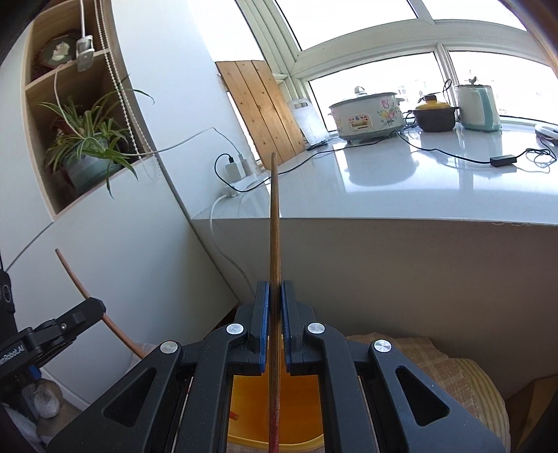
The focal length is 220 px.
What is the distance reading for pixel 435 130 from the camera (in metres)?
0.471

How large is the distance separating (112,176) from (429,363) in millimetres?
675

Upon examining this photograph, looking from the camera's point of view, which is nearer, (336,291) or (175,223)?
(336,291)

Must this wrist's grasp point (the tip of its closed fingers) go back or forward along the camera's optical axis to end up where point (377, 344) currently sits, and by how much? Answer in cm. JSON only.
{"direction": "back", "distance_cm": 6.4}

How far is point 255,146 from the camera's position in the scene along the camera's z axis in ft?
2.114

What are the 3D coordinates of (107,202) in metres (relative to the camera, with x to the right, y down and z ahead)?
(-0.369, -0.065, 0.365)

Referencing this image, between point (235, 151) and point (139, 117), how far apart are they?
0.301 metres

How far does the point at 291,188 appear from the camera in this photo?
432 mm

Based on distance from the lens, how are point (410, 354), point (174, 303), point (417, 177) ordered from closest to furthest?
point (410, 354) < point (417, 177) < point (174, 303)

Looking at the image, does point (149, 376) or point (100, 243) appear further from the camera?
point (100, 243)

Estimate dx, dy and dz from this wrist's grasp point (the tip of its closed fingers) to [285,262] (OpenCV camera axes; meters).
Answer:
(0.017, 0.016, 0.236)

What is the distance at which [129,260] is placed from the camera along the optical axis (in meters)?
0.409

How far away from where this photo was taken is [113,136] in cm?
26.4

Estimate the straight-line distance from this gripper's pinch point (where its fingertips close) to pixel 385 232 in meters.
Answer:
0.158

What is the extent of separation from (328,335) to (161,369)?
0.198 feet

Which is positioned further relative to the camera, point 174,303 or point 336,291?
point 174,303

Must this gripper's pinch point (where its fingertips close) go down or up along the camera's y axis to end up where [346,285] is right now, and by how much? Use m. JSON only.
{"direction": "down", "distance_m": 0.042}

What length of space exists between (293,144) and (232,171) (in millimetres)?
329

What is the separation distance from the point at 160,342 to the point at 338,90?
3.707ft

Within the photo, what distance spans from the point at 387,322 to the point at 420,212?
189mm

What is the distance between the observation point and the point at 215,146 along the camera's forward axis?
0.554 metres

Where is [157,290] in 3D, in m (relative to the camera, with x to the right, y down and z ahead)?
(-0.291, 0.144, 0.463)

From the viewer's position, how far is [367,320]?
1.020 ft

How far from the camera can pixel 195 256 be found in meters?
0.543

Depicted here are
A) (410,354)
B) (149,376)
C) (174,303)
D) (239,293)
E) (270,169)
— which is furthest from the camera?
(270,169)

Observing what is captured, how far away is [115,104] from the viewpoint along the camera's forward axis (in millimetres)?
325

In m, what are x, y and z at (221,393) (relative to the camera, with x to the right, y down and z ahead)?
(-0.015, 0.046, 0.047)
